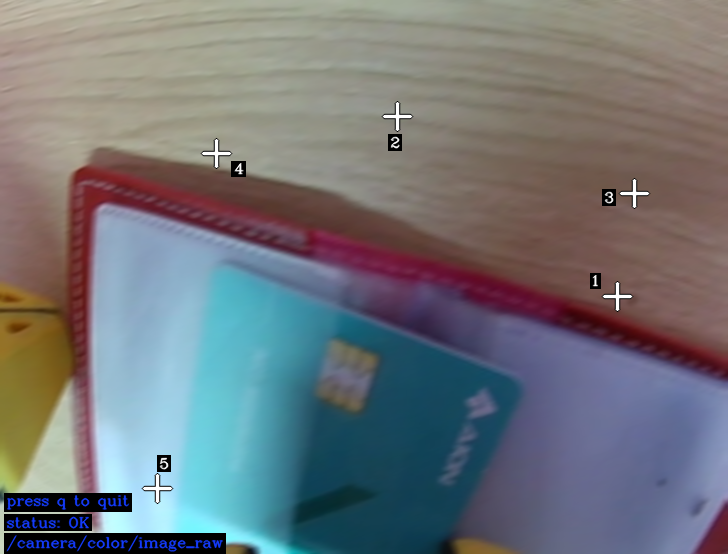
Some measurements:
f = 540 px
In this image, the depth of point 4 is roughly 9.5 centimeters.
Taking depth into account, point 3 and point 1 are 1.7 centimeters apart.
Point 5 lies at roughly 10.8 centimeters from the camera.
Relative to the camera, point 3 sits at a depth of 7.6 centimeters.
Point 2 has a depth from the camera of 8.4 centimeters.
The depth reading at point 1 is 8.0 centimeters.
